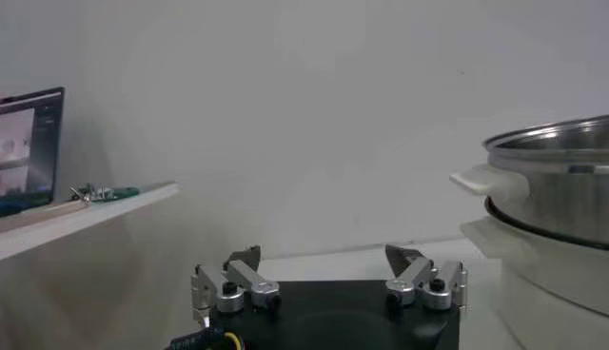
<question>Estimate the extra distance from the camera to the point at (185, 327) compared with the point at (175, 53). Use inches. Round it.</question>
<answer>By about 4 in.</answer>
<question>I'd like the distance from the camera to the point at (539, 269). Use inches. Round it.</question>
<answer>That's 11 in.</answer>
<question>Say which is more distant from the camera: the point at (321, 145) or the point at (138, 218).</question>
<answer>The farther one is the point at (138, 218).</answer>
